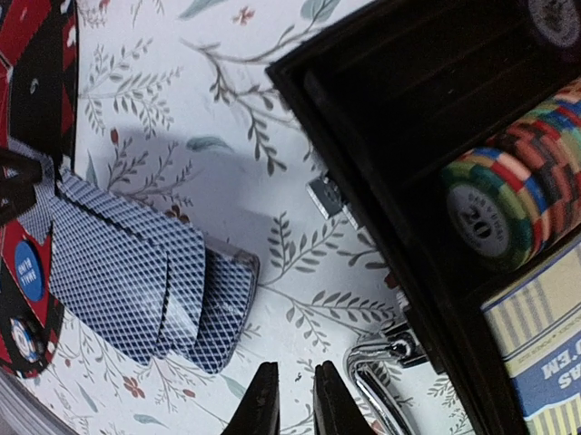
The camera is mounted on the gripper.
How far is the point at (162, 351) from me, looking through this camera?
Close to 12.1 centimeters.

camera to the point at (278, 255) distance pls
Around 12.8 centimeters.

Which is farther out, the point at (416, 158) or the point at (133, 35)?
The point at (133, 35) is farther.

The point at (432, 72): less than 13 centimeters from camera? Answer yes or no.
Yes

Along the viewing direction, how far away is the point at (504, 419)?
Looks like 7.5 centimeters.

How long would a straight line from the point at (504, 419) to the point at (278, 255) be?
Estimated: 11.2 centimeters.

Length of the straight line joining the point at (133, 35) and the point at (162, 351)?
Just about 16.7 centimeters.

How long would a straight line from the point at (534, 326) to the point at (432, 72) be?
Best guess: 9.9 centimeters.

